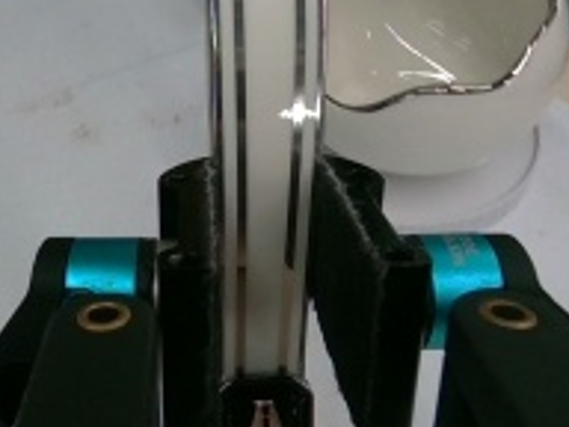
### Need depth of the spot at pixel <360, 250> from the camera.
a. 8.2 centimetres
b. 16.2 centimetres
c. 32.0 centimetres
a

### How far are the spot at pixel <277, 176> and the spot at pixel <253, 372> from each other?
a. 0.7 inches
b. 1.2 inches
b

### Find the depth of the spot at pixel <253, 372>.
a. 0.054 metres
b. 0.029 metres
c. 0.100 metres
c

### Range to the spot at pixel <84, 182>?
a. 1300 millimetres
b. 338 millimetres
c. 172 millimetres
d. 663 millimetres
b

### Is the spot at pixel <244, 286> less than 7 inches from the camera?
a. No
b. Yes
b

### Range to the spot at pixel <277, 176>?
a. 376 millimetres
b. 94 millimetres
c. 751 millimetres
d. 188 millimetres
b

